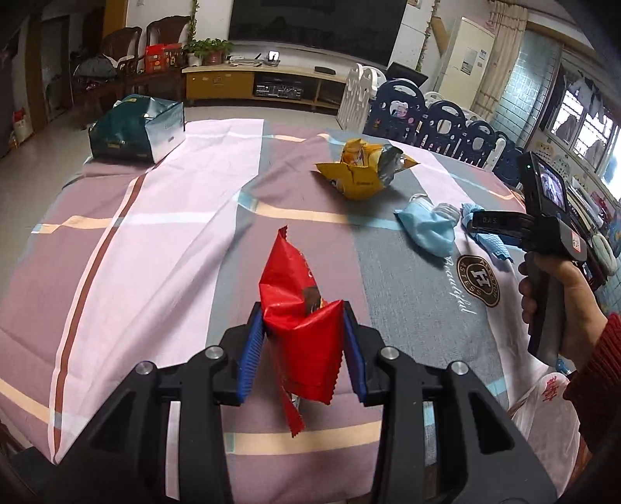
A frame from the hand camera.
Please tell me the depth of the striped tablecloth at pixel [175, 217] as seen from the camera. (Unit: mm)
216 mm
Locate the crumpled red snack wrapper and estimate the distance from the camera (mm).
[296, 310], 113 mm
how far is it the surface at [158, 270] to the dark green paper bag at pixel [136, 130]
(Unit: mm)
217 mm
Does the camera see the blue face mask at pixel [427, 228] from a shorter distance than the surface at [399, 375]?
No
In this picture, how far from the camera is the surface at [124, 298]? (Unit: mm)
150 mm
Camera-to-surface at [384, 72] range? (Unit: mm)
1941 mm
